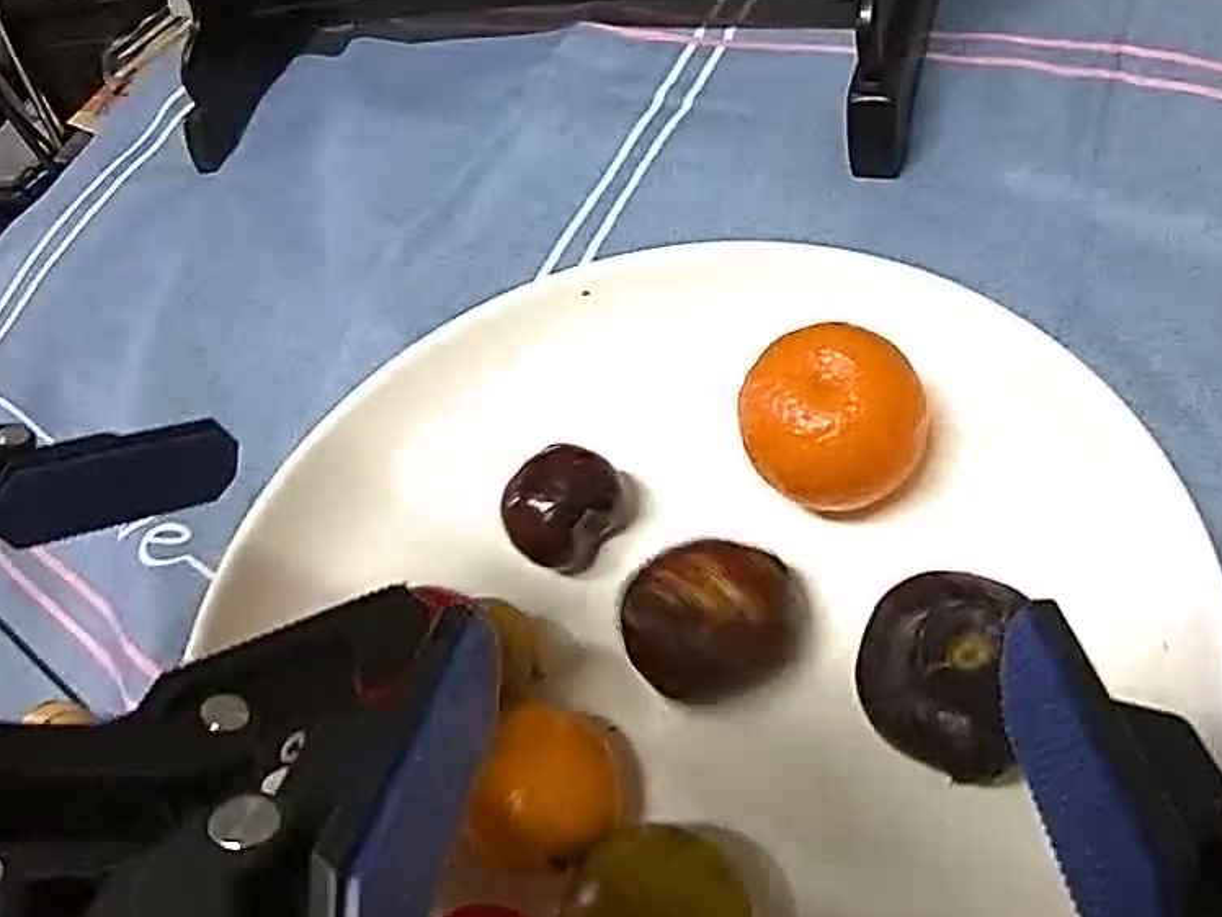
> To approach the dark purple fruit at (566, 497) from the side facing the small orange fruit at (837, 424), do I come in from the right or left, in the camera view?
right
> For someone opposite the camera, to bring the dark purple fruit at (566, 497) closer to the small orange fruit at (837, 424), should I say move it to your right or left?
left
